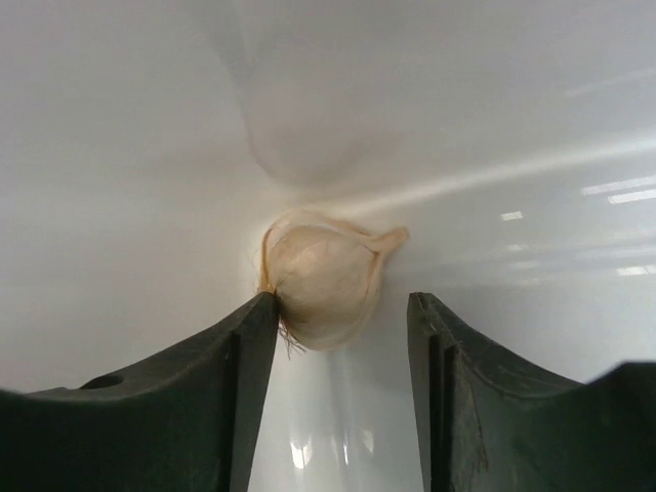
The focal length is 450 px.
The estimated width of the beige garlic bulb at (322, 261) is 4.5 cm.
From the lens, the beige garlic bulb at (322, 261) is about 15.9 cm away.
